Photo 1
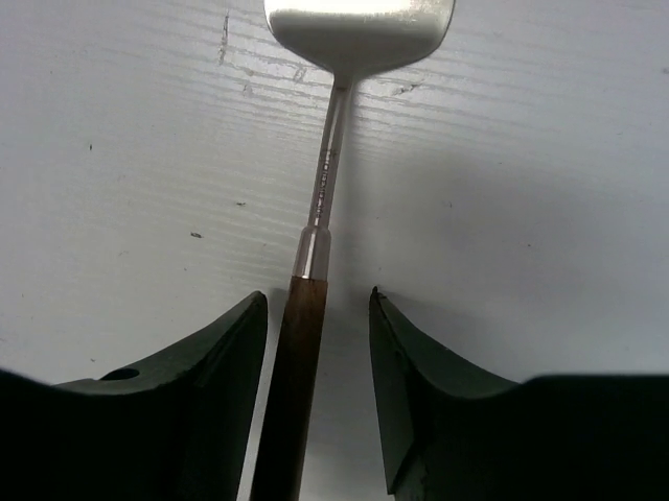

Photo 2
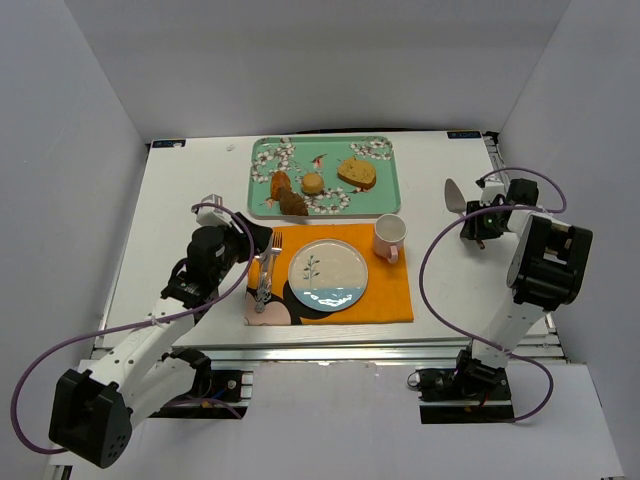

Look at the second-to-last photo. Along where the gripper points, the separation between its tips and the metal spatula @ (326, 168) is 1.1in.
